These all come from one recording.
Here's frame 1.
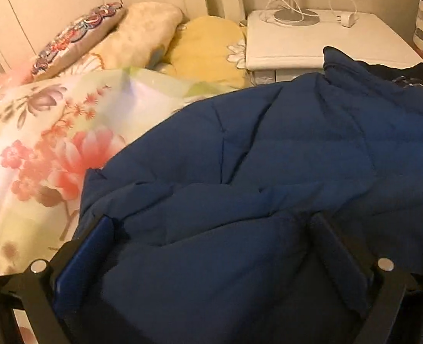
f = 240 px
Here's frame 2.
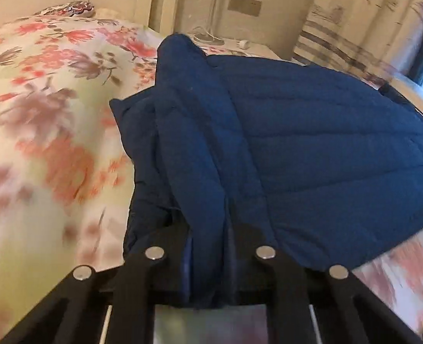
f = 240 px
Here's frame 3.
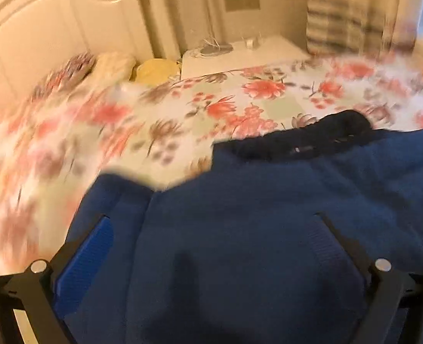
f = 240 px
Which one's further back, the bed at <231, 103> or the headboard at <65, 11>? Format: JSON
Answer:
{"result": "headboard"}
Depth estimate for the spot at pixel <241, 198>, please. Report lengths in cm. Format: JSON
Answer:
{"result_cm": 19.3}
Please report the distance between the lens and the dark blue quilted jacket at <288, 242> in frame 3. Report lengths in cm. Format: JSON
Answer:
{"result_cm": 15.5}
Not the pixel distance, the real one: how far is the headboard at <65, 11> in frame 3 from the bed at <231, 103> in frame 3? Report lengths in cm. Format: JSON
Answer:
{"result_cm": 110.0}
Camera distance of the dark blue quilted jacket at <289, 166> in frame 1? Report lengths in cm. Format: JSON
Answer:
{"result_cm": 14.4}
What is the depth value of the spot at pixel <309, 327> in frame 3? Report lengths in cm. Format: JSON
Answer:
{"result_cm": 11.3}
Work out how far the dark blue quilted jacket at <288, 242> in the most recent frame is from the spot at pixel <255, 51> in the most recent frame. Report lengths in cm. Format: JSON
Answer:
{"result_cm": 97.7}
